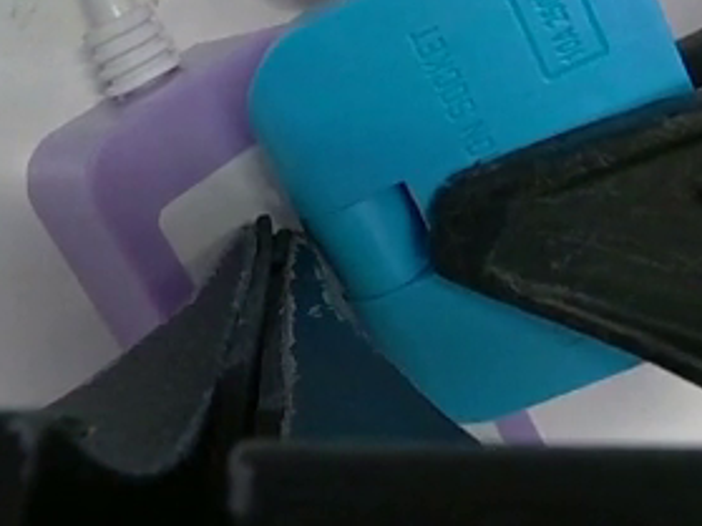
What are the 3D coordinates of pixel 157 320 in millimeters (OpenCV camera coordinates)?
(-29, 8, 151)

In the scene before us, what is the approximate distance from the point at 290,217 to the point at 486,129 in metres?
0.037

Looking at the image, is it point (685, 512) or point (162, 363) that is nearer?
point (685, 512)

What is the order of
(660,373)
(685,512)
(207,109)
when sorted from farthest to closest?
1. (660,373)
2. (207,109)
3. (685,512)

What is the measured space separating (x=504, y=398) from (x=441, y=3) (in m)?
0.057

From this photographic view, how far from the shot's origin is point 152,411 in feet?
0.269

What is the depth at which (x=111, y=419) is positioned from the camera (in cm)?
7.9

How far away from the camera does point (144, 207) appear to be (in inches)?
5.78

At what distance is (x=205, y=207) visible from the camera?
0.150m

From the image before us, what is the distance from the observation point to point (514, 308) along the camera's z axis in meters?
0.135

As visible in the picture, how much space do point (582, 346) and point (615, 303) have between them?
11 mm

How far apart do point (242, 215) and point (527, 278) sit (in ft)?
0.149

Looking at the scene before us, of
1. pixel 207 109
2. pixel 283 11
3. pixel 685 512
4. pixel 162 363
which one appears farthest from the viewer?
pixel 283 11

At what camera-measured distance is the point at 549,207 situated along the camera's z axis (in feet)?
0.421

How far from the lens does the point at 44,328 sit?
0.166m

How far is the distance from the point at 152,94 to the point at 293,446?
4.75 inches

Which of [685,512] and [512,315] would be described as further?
[512,315]

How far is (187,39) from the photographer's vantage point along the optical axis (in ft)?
0.576

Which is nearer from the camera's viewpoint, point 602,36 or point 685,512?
point 685,512

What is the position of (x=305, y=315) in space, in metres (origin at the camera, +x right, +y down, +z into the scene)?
(-0.005, 0.005, 0.107)

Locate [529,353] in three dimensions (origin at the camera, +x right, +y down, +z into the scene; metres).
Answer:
(0.025, 0.012, 0.142)

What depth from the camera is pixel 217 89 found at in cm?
14.8

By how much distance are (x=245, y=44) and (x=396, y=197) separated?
1.46 inches
